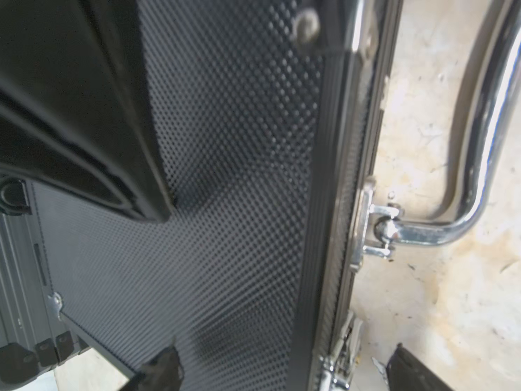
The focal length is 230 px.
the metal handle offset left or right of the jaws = Right by 8 centimeters.
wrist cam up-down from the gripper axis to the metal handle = Up by 10 centimeters.
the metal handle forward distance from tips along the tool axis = 3 centimeters.
